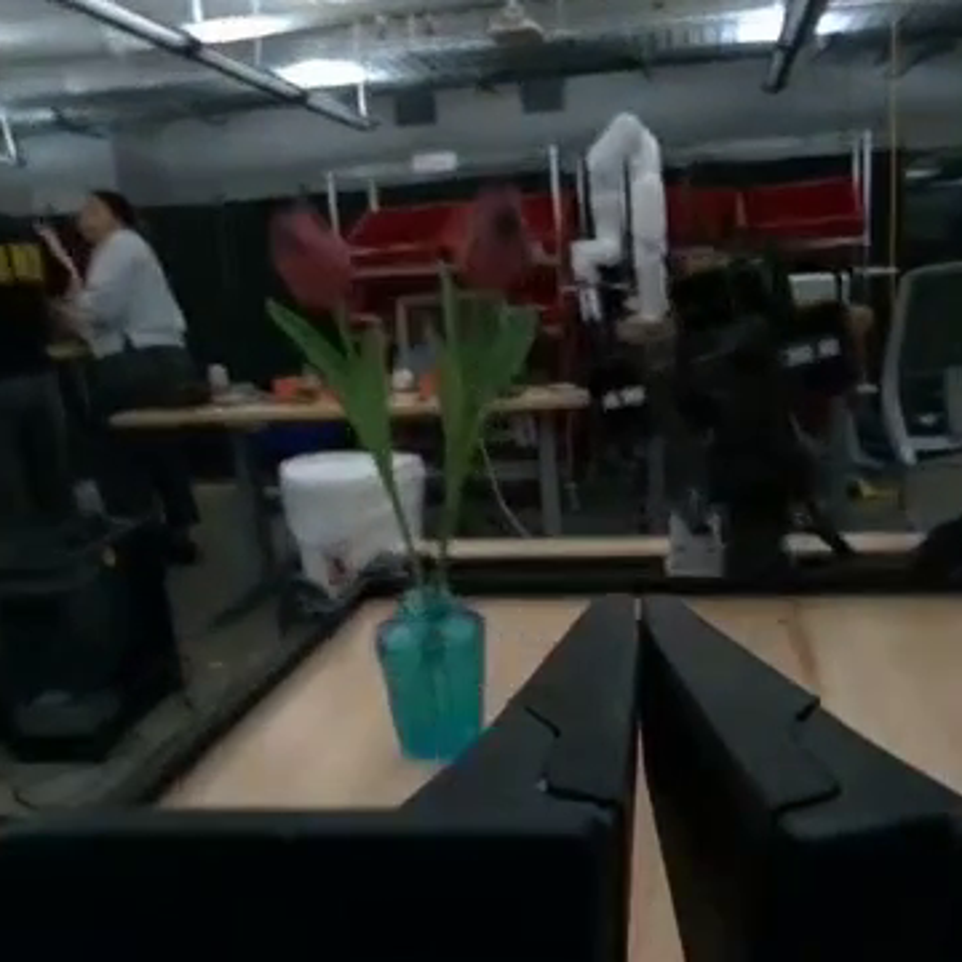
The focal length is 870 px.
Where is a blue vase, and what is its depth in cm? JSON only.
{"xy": [431, 639], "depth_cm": 51.8}
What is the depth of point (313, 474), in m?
2.57
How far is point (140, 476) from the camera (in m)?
3.32
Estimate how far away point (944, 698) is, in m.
0.57
